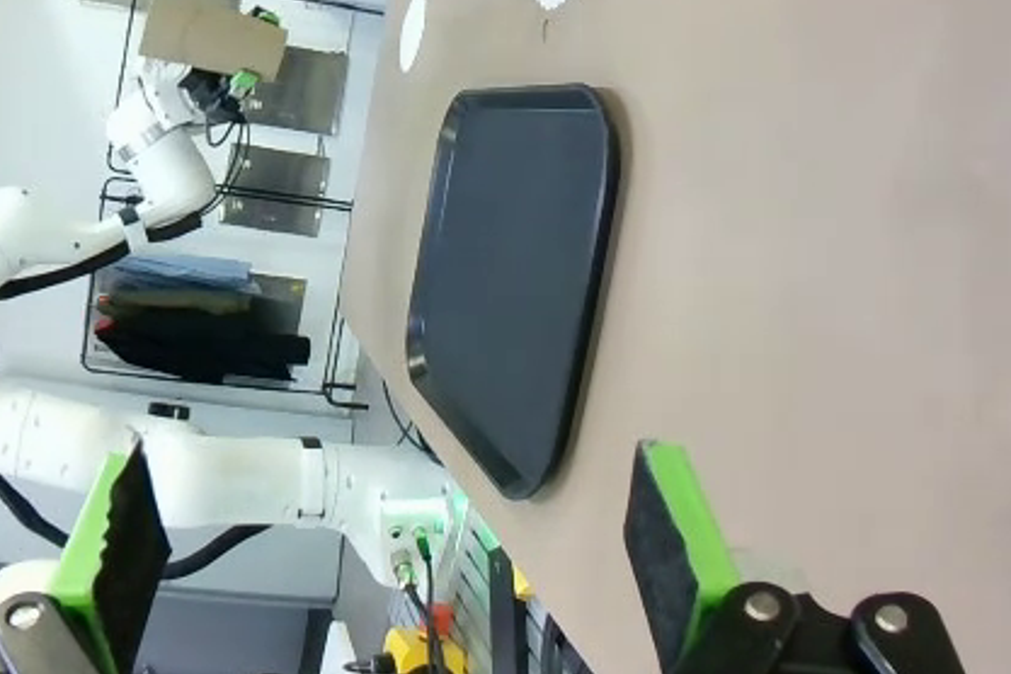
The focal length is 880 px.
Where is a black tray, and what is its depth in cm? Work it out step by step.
Position in the image: (524, 185)
Edge pixels: (476, 459), (541, 87)
Size in the image = sqrt((541 - 476)**2 + (459 - 87)**2) = 378 px
Physical size ~ 26.3 cm
Depth = focal length * physical size / size in the image = 880 * 26.3 / 378 = 61.2 cm
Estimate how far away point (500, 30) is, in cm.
70.9
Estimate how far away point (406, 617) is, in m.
1.105
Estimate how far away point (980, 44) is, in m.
0.243
